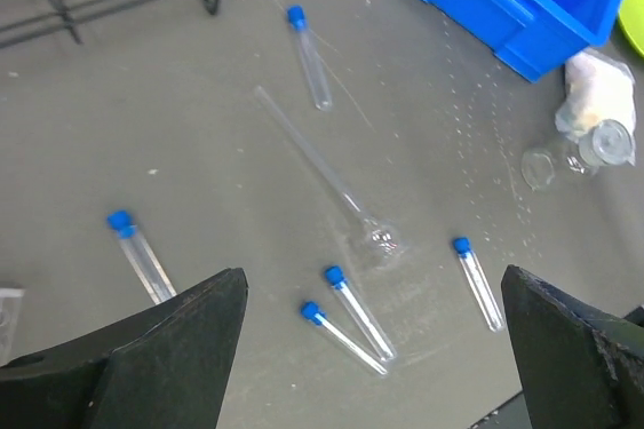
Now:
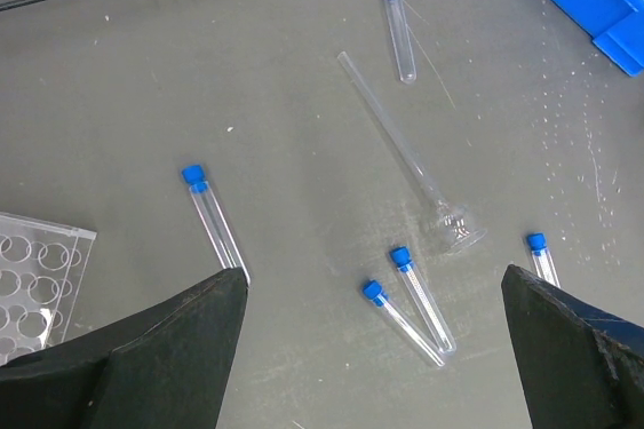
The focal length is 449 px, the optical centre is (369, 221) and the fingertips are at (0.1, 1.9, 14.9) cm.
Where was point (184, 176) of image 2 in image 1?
[110, 223]
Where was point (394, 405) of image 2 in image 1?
[342, 418]
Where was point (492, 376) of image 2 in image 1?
[434, 377]
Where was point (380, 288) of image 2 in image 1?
[317, 308]
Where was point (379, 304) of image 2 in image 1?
[317, 323]
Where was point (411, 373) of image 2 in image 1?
[356, 385]
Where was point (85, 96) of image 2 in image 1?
out of view
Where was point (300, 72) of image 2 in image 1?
[218, 110]
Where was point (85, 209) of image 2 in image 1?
[8, 269]
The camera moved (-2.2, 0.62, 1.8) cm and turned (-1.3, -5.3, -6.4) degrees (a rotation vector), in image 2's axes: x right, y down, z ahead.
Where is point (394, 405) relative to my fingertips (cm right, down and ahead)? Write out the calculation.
Same point in image 1: (342, 418)
Lens distortion: small
Corrected for the turn = (342, 418) rotated by (1.3, 5.3, 6.4) degrees = (363, 403)
Shift in x = 363 − 394 = -31 px
Pixels from centre = 363 − 369 = -6 px
Depth = (focal length × move right − pixels from centre × move ahead) ÷ shift = (449 × (-2.2) − (-6) × 1.8) ÷ (-31) = (-987.8 − (-10.8)) ÷ (-31) = -977 ÷ (-31) = 31.5 cm
Right of the camera = (x − centre x) × depth ÷ focal length = (394 − 369) × 31.5 ÷ 449 = 1.8 cm
Down from the camera = (y − centre y) × depth ÷ focal length = (405 − 221) × 31.5 ÷ 449 = 12.9 cm
Offset = (right, down, depth) − fingertips = (1.8, 12.9, 31.5) − (0.1, 1.9, 14.9) = (1.7, 11.0, 16.6) cm
Between the fingers? no
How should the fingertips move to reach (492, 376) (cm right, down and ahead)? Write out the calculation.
Same point in image 1: (434, 377)
Lens distortion: small
Corrected for the turn = (434, 377) rotated by (1.3, 5.3, 6.4) degrees = (459, 377)
Shift in x = 459 − 492 = -33 px
Pixels from centre = 459 − 369 = 90 px
Depth = (focal length × move right − pixels from centre × move ahead) ÷ shift = (449 × (-2.2) − 90 × 1.8) ÷ (-33) = (-987.8 − 162) ÷ (-33) = -1149.8 ÷ (-33) = 34.8 cm
Right of the camera = (x − centre x) × depth ÷ focal length = (492 − 369) × 34.8 ÷ 449 = 9.5 cm
Down from the camera = (y − centre y) × depth ÷ focal length = (376 − 221) × 34.8 ÷ 449 = 12.0 cm
Offset = (right, down, depth) − fingertips = (9.5, 12.0, 34.8) − (0.1, 1.9, 14.9) = (9.4, 10.1, 19.9) cm
Between the fingers? no
